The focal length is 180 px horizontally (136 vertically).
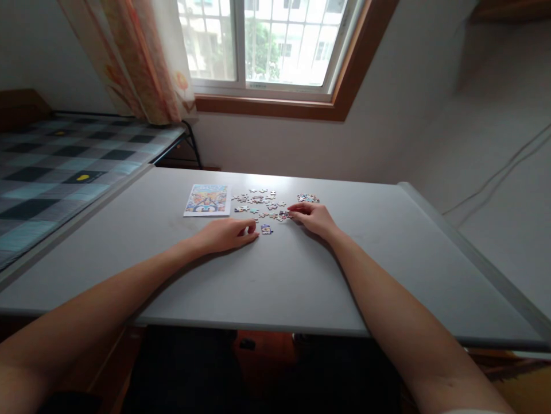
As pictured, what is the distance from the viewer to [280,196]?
19.32 inches

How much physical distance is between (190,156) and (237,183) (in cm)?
91.8

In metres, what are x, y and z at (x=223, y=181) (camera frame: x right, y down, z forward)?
(-0.153, -0.097, 0.525)

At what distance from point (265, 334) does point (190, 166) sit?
1331 mm

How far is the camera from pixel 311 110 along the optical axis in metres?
1.077

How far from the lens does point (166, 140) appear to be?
0.897 metres

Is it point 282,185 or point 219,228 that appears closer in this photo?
point 219,228

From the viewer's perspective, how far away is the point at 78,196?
0.543 m

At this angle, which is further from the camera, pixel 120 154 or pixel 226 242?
pixel 120 154

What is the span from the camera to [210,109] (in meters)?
1.058

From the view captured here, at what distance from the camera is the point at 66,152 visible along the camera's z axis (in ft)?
2.480

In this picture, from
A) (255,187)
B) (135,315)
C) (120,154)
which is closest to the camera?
(135,315)

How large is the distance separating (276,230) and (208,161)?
4.013 ft

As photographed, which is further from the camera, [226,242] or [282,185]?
[282,185]

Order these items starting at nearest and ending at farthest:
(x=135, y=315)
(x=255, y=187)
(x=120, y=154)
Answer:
(x=135, y=315)
(x=255, y=187)
(x=120, y=154)

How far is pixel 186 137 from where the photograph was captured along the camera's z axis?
109.6 cm

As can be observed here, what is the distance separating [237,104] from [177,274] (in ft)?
3.967

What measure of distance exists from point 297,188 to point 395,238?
28.0 centimetres

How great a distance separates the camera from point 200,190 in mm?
482

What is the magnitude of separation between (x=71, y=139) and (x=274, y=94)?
1096 mm

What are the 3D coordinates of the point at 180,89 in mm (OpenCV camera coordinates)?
(-513, -837, 953)

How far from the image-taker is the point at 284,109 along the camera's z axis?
1.075 m

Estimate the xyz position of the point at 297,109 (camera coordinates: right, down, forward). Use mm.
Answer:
(127, -754, 1070)
